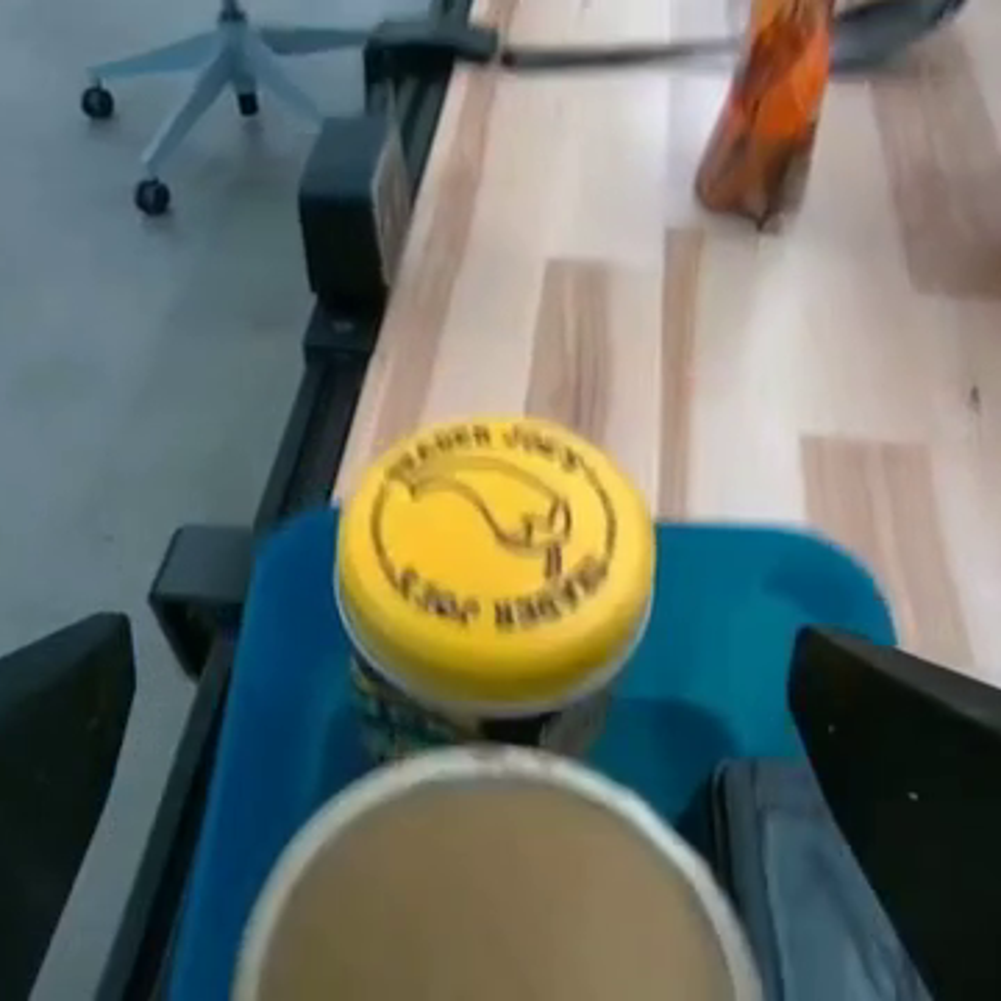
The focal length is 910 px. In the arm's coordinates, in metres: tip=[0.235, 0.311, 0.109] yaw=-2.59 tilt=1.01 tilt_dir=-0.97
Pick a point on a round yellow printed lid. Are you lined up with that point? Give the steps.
Round yellow printed lid: pixel (499, 557)
Going straight down, the gripper lands at: (473, 736)
Gap right in the image ≈ 0.005 m
Gap up in the image ≈ 0.024 m
Image right, in the arm's axes = (cos(yaw), sin(yaw)) = (cos(-2.59), sin(-2.59)) = (-0.852, -0.524)
Image up, in the arm's axes = (-sin(yaw), cos(yaw)) = (0.524, -0.852)
Move = gap right × image right + gap up × image up = 0.005 × (-0.852, -0.524) + 0.024 × (0.524, -0.852) = (0.008, -0.023) m
New position = tip + move = (0.235, 0.311) + (0.008, -0.023) = (0.243, 0.288) m
Length of the move = √(0.008² + (-0.023)²) = 0.024 m
Lined up (within 0.02 m)? 0.024 ≥ 0.02, so no
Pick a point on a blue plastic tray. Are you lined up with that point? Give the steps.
Blue plastic tray: pixel (735, 627)
Going straight down, the gripper lands at: (473, 736)
Gap right in the image ≈ 0.060 m
Gap up in the image ≈ 0.046 m
Image right, in the arm's axes = (cos(yaw), sin(yaw)) = (cos(-2.59), sin(-2.59)) = (-0.852, -0.524)
Image up, in the arm's axes = (-sin(yaw), cos(yaw)) = (0.524, -0.852)
Move = gap right × image right + gap up × image up = 0.060 × (-0.852, -0.524) + 0.046 × (0.524, -0.852) = (-0.027, -0.071) m
New position = tip + move = (0.235, 0.311) + (-0.027, -0.071) = (0.208, 0.240) m
Length of the move = √((-0.027)² + (-0.071)²) = 0.076 m
Lined up (within 0.02 m)? 0.076 ≥ 0.02, so no
